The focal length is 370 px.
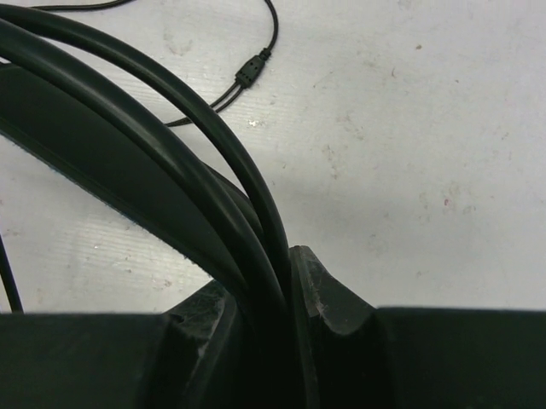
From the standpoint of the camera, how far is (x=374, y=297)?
0.324 meters

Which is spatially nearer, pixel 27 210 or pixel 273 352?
pixel 273 352

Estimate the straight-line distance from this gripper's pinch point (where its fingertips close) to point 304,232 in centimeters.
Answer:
16.8

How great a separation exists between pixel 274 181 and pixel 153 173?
22.9cm

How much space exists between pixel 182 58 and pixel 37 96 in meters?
0.238

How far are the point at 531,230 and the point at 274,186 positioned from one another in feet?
0.757

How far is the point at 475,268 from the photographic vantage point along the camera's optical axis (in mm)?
322

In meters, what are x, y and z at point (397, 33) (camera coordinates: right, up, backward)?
(0.102, 0.139, -0.296)

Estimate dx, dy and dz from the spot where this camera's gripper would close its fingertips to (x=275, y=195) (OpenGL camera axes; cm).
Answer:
(0.1, 2.5, -16.1)

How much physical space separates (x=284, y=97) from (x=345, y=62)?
5.7 cm

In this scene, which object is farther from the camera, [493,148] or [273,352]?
[493,148]

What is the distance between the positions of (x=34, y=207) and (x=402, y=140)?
0.310 meters

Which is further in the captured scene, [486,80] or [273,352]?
[486,80]

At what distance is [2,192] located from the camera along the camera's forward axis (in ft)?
1.006

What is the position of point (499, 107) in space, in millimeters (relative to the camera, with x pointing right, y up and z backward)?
(192, 82, -305)

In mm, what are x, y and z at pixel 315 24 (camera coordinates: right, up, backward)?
(34, 144, -294)

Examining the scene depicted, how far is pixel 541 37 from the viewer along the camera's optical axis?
298mm

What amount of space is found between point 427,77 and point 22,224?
1.171 feet

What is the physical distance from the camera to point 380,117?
304 mm

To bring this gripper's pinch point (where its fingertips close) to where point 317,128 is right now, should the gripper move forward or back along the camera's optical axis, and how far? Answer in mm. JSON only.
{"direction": "forward", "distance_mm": 155}

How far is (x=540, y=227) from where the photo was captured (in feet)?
1.044

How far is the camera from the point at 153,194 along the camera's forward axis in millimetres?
82

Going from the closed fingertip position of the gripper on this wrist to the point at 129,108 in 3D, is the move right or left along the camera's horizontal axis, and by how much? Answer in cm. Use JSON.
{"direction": "left", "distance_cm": 3.1}

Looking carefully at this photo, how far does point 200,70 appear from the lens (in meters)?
0.297

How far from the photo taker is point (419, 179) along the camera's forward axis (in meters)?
0.311
